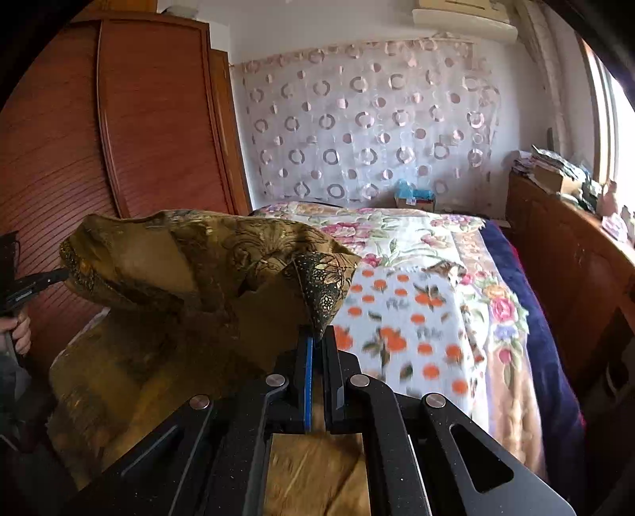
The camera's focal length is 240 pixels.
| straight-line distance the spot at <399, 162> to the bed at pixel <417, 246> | 1.1 m |
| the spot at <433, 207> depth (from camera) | 1.8 m |
